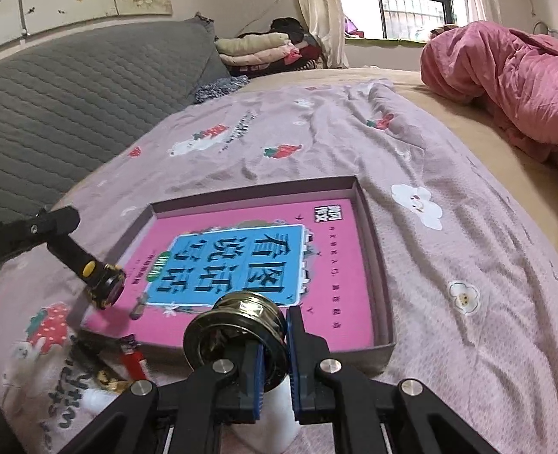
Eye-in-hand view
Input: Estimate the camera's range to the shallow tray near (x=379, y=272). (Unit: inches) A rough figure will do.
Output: Roughly 8in
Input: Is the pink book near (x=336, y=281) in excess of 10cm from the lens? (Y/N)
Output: Y
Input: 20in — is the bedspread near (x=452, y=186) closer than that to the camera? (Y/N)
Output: Y
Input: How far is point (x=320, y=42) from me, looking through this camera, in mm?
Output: Roughly 1994mm
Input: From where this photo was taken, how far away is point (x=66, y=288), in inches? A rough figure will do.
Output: Roughly 11in
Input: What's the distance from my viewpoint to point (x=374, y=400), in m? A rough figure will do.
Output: Roughly 0.06m
